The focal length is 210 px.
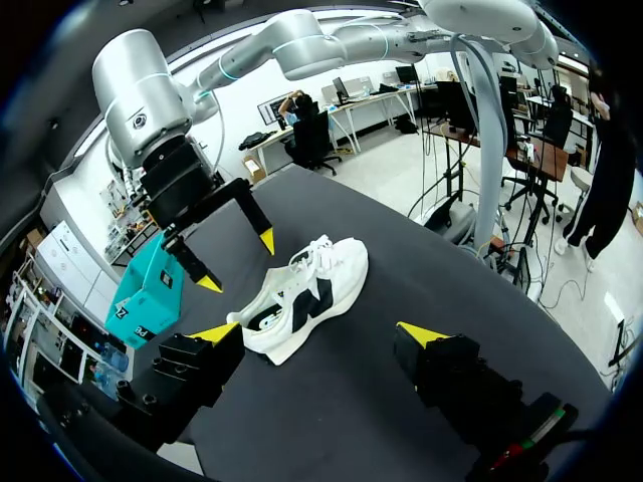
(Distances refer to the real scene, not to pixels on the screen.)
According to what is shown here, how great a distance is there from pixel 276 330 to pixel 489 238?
89.5 centimetres

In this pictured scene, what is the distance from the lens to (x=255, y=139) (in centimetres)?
250.2

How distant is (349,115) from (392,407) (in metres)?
3.363

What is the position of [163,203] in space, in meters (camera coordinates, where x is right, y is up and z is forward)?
(-0.144, 0.039, 0.153)

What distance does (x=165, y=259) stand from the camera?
61.8 centimetres

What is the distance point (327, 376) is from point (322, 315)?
106mm

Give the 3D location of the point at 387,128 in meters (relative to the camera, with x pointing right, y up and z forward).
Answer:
(1.331, 2.330, 3.570)

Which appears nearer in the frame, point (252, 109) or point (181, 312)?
point (181, 312)

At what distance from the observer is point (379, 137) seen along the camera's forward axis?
3.265 metres

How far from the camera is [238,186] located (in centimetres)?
22.9

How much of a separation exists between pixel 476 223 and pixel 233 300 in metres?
0.944

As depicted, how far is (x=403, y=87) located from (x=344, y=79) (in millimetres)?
1101

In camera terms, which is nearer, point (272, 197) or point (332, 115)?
point (272, 197)

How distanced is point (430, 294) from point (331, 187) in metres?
0.531

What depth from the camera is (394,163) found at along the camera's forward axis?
235.4 centimetres

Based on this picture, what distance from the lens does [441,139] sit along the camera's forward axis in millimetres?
2505

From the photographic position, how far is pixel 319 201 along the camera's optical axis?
68.9 centimetres

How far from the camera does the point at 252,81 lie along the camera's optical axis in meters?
2.300

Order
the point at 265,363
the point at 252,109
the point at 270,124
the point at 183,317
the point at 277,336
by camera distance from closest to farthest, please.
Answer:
the point at 277,336 → the point at 265,363 → the point at 183,317 → the point at 252,109 → the point at 270,124

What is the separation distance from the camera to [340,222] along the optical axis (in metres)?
0.567

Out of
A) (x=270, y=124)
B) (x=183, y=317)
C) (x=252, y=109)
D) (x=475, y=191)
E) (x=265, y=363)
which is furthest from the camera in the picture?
(x=270, y=124)

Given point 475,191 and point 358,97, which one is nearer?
point 475,191

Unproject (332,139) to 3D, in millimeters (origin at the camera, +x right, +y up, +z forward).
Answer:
(202, 1764, 3178)
